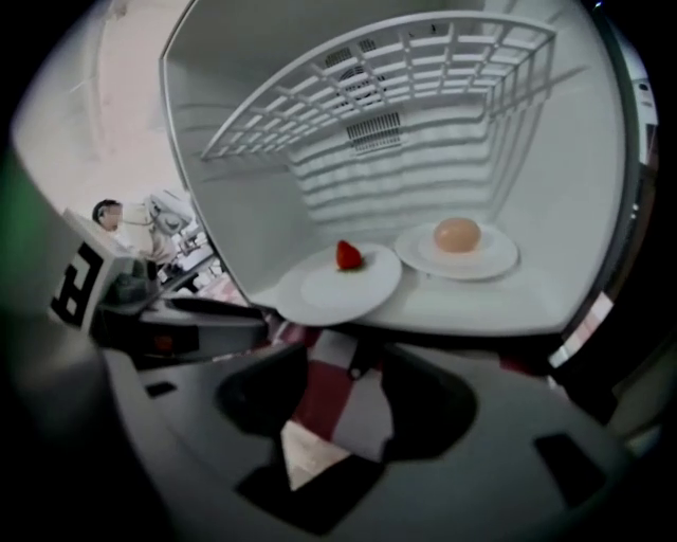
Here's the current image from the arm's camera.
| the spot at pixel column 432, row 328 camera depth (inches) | 4.6 |
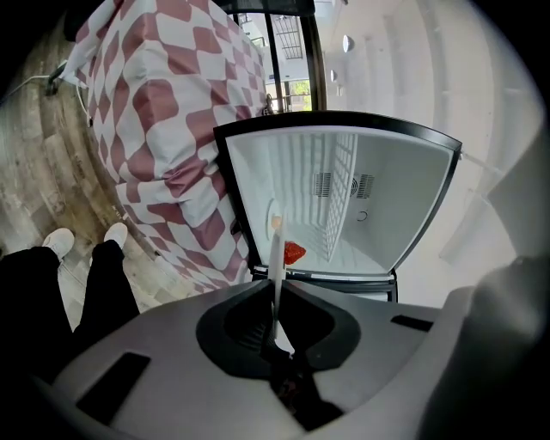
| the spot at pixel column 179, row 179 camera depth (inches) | 6.6 |
